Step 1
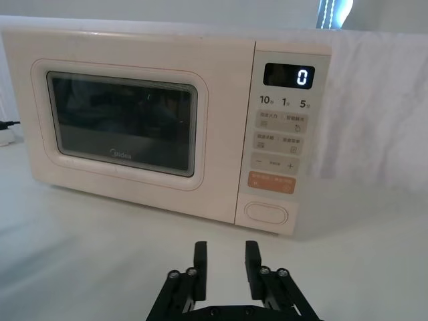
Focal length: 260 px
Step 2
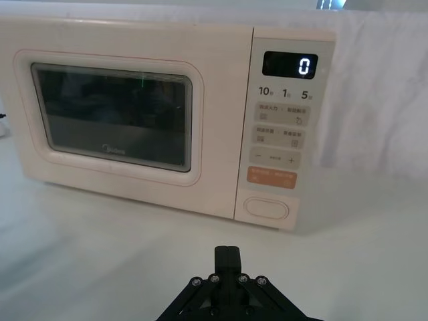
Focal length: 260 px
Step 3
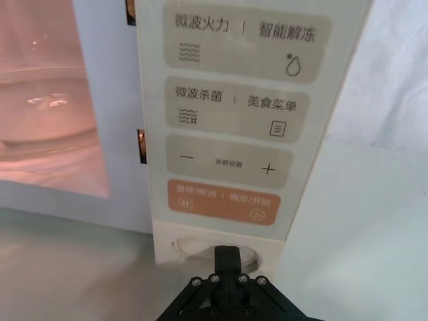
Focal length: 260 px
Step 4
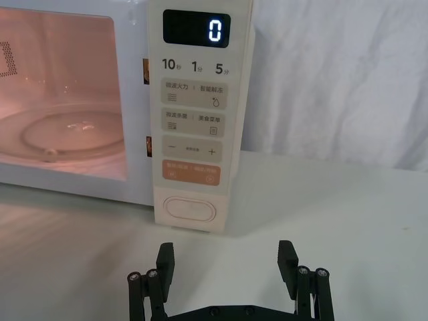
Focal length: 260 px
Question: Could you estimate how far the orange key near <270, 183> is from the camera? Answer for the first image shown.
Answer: 13.0 inches

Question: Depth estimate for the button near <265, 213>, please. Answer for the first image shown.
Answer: 13.7 inches

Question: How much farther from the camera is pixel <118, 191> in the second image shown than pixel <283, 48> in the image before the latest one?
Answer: 11.7 inches

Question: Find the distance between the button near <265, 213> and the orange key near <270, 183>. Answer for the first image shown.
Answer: 1.8 inches

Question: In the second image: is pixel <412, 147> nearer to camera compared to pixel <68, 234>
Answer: No

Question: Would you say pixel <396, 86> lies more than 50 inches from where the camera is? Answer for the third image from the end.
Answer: No

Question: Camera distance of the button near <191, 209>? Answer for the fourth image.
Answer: 11.2 inches

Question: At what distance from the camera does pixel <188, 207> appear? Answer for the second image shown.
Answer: 14.6 inches

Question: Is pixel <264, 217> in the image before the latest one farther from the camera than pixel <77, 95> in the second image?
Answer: No

